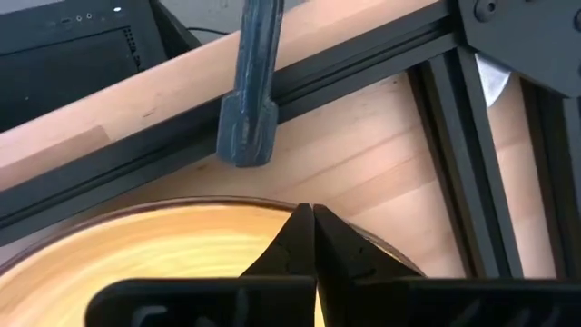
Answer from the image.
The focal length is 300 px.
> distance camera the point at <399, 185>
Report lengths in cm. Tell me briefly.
Approximately 17.5 centimetres.
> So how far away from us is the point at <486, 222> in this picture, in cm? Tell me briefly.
About 17.5 centimetres from the camera.
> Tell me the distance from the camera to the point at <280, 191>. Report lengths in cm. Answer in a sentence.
The depth is 17.0 centimetres.
